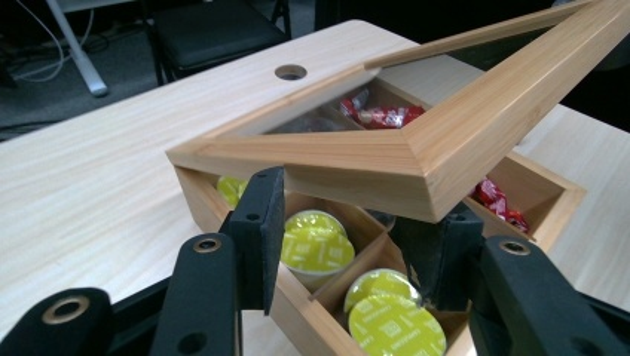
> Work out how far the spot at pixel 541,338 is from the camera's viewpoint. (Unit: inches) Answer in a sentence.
The z-distance from the camera to the spot at pixel 541,338 is 1.8 in.
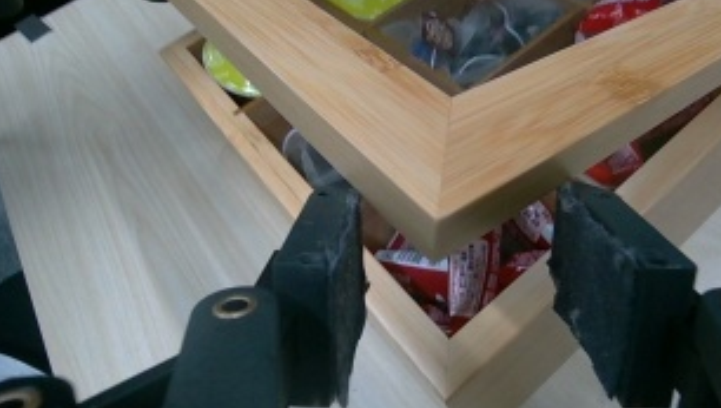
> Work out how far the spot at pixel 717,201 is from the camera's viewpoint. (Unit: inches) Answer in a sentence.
The z-distance from the camera to the spot at pixel 717,201 is 8.1 in.
